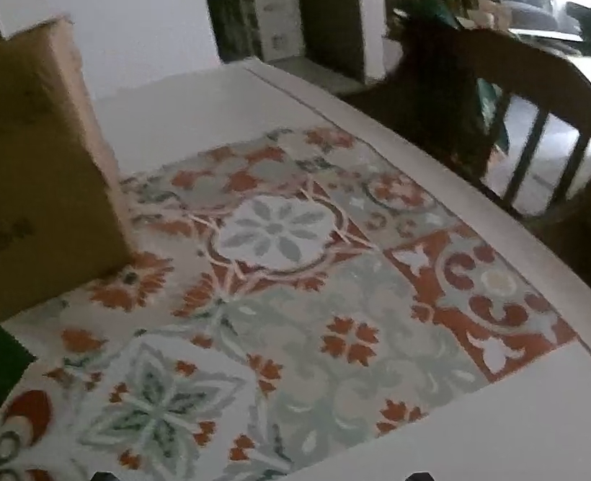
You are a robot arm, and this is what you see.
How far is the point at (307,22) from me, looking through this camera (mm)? about 3137mm
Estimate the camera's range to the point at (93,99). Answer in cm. about 123.7cm
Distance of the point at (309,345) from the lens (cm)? about 19.6cm
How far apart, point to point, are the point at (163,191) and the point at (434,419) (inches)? about 9.9in
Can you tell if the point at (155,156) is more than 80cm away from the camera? no
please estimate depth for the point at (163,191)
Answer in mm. about 326mm
